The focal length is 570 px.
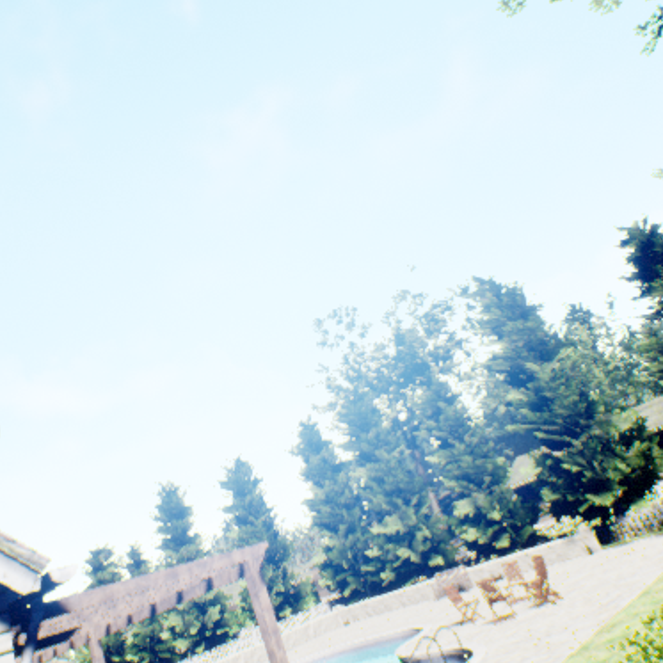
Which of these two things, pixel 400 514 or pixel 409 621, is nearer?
pixel 409 621

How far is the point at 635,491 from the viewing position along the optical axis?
28614 millimetres

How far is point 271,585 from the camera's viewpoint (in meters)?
38.4

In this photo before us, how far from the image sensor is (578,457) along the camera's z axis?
28613 mm

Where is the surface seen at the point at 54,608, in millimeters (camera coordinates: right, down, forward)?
(-2821, 2795, 5497)

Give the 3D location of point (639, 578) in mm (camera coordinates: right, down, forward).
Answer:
(7737, 6355, 16516)

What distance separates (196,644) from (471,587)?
25121mm

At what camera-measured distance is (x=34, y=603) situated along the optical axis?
5.29 m

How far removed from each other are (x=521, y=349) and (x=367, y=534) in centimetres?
1431

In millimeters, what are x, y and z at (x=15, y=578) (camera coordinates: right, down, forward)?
(-2873, 2230, 4853)

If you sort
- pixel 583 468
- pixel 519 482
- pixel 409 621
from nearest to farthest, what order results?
pixel 409 621
pixel 583 468
pixel 519 482

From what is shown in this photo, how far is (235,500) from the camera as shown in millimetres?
40856

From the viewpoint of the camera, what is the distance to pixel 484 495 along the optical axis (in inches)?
1258

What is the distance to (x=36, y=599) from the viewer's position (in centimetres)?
530

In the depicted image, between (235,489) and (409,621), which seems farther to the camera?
(235,489)

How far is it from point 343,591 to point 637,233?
1020 inches

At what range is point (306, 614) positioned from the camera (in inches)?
1422

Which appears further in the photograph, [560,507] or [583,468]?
[560,507]

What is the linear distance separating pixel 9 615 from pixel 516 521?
95.8 ft

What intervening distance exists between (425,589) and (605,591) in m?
15.6

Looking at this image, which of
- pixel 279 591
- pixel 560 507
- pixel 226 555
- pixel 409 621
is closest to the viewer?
pixel 226 555

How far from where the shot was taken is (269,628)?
7.14 m

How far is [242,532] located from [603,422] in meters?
24.0
